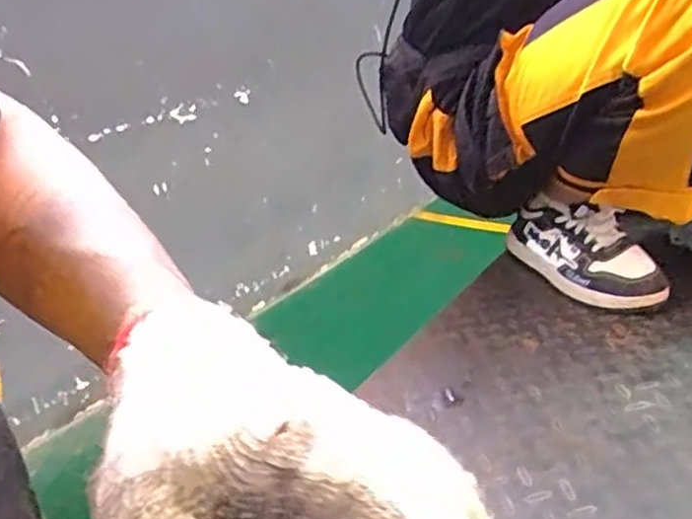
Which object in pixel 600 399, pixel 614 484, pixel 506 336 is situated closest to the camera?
pixel 614 484

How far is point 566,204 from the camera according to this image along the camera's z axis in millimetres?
803

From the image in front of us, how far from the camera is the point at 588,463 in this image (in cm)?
55.0

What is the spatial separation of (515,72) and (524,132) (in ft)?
0.198

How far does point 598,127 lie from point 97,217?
472 millimetres

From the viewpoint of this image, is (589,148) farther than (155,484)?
Yes

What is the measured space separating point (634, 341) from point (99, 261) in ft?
2.050

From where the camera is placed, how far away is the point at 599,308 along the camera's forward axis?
2.564ft

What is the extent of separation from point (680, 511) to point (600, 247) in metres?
0.381

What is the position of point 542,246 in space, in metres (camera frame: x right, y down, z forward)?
(0.259, -0.016, 0.869)

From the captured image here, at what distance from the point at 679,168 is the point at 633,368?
20.5 cm

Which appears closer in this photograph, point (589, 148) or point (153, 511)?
point (153, 511)

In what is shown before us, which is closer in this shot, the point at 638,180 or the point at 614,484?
the point at 614,484

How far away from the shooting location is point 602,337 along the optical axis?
74.2cm

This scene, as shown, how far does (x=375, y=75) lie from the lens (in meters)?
1.067

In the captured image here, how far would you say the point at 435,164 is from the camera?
2.874 ft

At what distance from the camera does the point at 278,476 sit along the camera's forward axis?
0.447 ft

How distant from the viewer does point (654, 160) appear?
2.026ft

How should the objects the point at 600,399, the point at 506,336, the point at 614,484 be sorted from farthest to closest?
the point at 506,336
the point at 600,399
the point at 614,484

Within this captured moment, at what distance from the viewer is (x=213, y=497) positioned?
14.5 centimetres

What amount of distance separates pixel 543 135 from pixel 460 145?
18.9 cm

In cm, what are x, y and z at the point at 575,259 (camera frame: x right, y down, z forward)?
(28.5, 0.2, 81.8)

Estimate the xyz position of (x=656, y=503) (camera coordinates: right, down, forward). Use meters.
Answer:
(0.250, 0.196, 0.502)
